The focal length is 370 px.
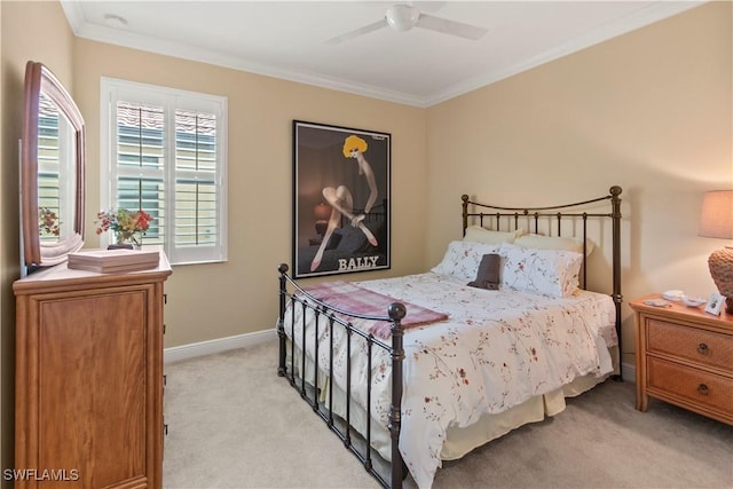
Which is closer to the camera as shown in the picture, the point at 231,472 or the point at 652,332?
the point at 231,472

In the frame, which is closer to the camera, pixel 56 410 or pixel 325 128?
pixel 56 410

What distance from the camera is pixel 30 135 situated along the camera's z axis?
1.44 m

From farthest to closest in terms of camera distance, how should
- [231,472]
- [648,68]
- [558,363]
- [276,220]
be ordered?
[276,220], [648,68], [558,363], [231,472]

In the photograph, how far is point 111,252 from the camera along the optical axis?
1.65 m

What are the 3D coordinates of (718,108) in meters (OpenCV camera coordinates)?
(2.28, -0.88, 2.42)

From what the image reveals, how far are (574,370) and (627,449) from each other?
1.49 ft

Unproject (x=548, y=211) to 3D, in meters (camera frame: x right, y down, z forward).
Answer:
(1.65, -0.30, 3.39)

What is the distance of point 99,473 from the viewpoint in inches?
57.2

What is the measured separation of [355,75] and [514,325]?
2929 mm

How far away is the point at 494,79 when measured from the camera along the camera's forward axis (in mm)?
3799

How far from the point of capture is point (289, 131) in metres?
3.74

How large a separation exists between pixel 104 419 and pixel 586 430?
8.02 ft

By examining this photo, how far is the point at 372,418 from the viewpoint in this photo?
1890 millimetres

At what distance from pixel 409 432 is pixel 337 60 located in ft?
10.4

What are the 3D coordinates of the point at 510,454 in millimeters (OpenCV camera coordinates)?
(754, 1100, 1960)

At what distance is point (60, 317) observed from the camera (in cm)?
136

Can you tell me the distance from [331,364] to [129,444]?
40.4 inches

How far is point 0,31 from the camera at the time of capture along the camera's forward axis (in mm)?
1329

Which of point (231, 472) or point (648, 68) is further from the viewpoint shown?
point (648, 68)

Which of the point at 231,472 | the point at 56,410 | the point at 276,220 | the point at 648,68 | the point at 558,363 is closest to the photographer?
the point at 56,410

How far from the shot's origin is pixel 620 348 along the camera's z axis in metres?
2.88

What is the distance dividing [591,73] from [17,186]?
3779mm
